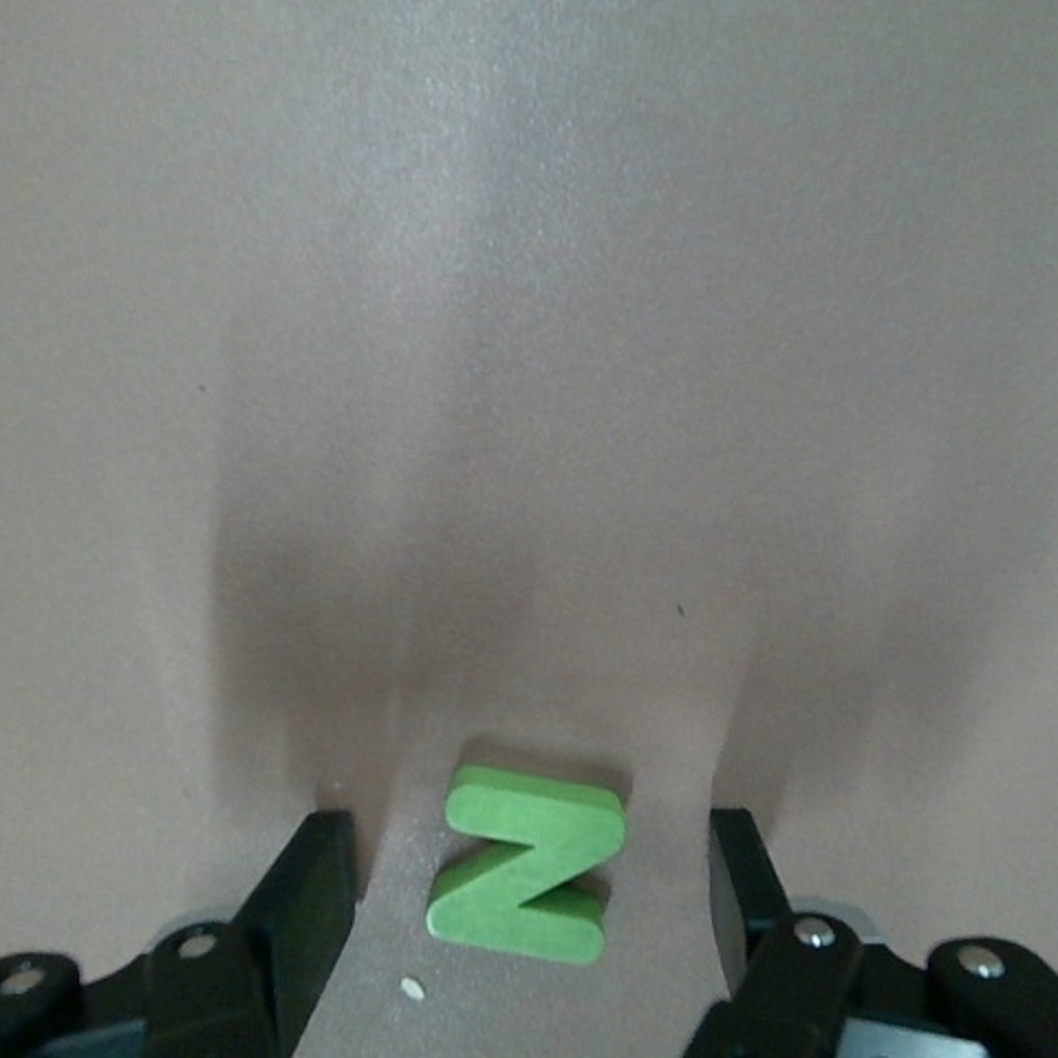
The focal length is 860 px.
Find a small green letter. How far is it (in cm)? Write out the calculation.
Position in the image: (503, 902)
Opposite edges: (511, 951), (542, 779)
Span in the image = sqrt((542 - 511)^2 + (951 - 779)^2) = 175 px
Real span: about 3.2 cm
Distance = focal length * real span / span in the image = 860 * 3.2 / 175 = 15.7 cm
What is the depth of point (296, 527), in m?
0.15
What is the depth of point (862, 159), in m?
0.14
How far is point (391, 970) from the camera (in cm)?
15.9
